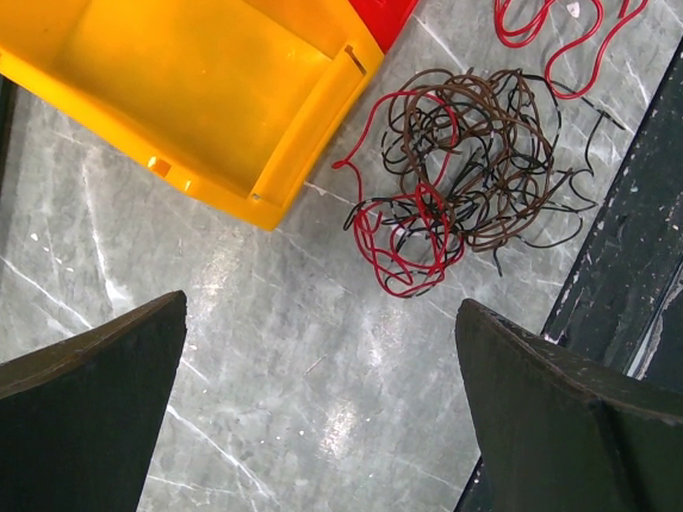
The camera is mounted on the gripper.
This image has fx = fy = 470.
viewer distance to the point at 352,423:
30.8 centimetres.
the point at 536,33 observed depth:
29.3 centimetres.
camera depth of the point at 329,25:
24.1 centimetres.
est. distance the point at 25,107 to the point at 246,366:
21.0 centimetres.
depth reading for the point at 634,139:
30.4 centimetres.
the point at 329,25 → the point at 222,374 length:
21.7 centimetres.
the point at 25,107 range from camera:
28.0 centimetres.
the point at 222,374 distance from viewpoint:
30.0 centimetres.
